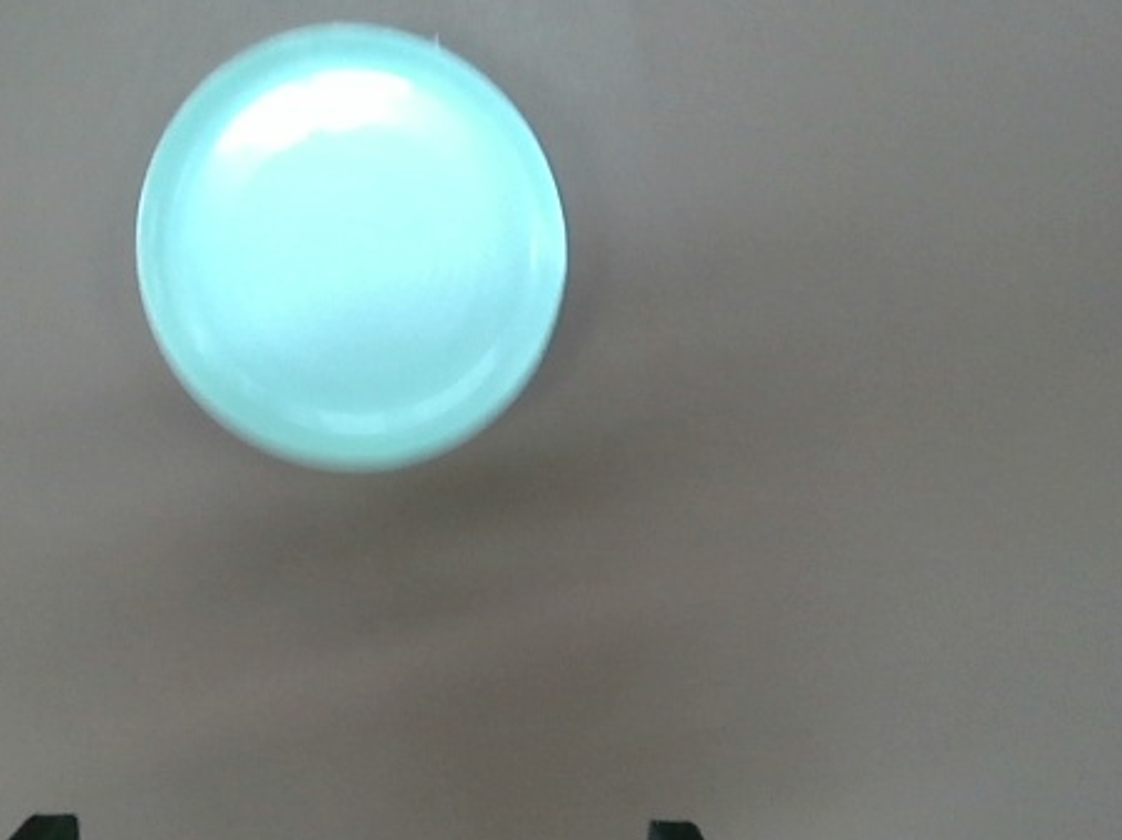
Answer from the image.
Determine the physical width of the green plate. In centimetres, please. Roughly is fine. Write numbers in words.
nineteen centimetres
